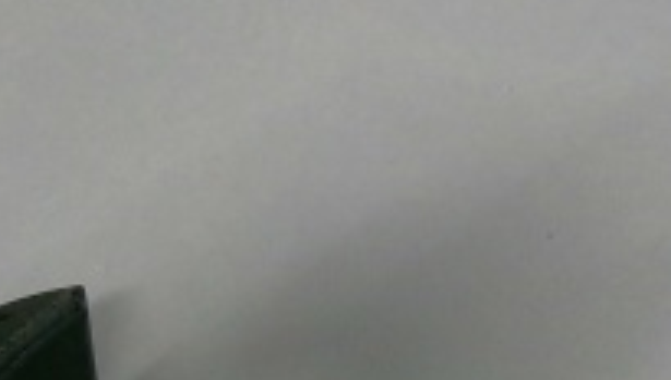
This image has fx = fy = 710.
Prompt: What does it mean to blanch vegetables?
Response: Boil briefly, then cool in ice water

Prompt: The surface at (551, 260) is less than 5.3 centimeters from camera, true?
Response: Nope

Prompt: How far is the surface at (407, 99) located from the surface at (551, 260)? (Unit: cm) Roughly is fine.
Response: Around 4 centimeters

Prompt: I want the depth gap: how far behind the surface at (112, 348) is the surface at (407, 99)? (Unit: cm) Roughly is fine.
Response: Around 2 centimeters

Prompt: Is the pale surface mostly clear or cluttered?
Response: Mostly clear

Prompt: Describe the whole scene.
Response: A plain, pale grey surface fills nearly all of the view, with a soft shadow across its lower part and a couple of tiny dark specks. A dark, angular piece, likely a gripper finger, pokes in at the bottom left corner.

Prompt: Which is the closer of the two, the surface at (577, 319) or the white tabletop seen at (374, 116)?
Response: The surface at (577, 319)

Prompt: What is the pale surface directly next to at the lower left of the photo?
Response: It is next to a dark, angular piece that is probably part of the gripper.

